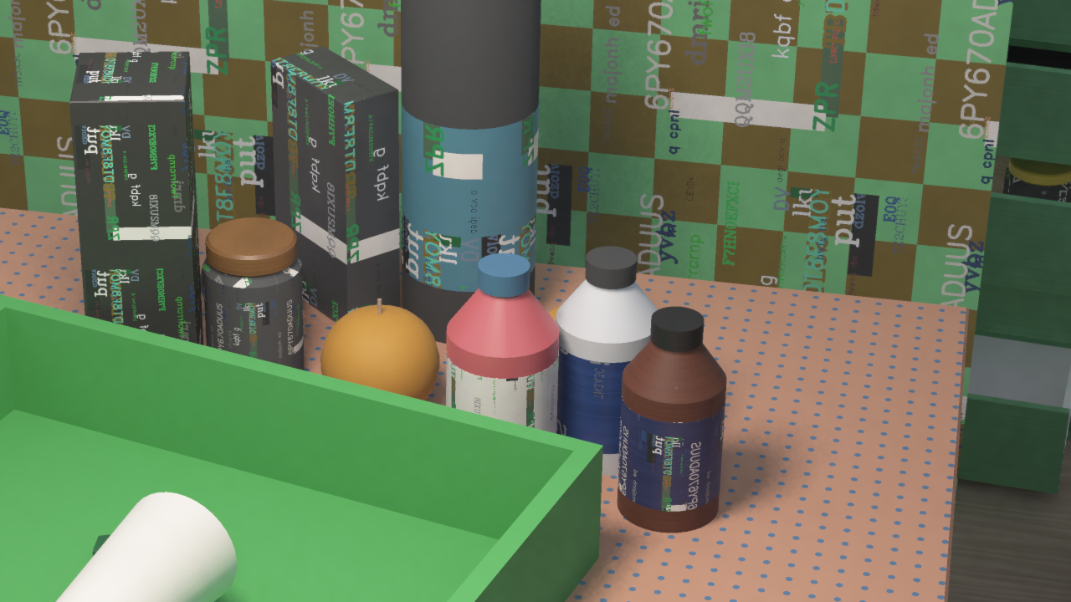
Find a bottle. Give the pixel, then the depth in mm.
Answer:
[600, 349], 1490 mm

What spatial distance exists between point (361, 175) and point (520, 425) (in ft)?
0.882

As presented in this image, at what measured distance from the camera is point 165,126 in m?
1.485

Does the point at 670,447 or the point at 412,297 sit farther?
the point at 412,297

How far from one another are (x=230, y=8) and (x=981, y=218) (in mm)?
591

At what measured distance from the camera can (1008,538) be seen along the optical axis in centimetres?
306.7

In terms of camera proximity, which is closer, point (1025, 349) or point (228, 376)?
point (228, 376)

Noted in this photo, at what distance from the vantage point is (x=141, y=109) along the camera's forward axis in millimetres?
1479

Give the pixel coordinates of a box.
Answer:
(338,178)

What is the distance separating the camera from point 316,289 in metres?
1.697

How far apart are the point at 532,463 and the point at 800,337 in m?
0.319

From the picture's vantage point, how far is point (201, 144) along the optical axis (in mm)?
2005

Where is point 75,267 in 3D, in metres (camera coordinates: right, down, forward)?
(-0.316, -0.023, 1.752)

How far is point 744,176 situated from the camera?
1932mm

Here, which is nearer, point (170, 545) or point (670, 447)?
point (170, 545)

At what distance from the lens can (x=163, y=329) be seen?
154.8 centimetres

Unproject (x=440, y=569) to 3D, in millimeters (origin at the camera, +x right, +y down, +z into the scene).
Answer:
(-53, 151, 1434)

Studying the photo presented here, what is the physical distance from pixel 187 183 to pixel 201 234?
0.979 ft

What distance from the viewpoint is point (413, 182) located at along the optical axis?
1.630 m
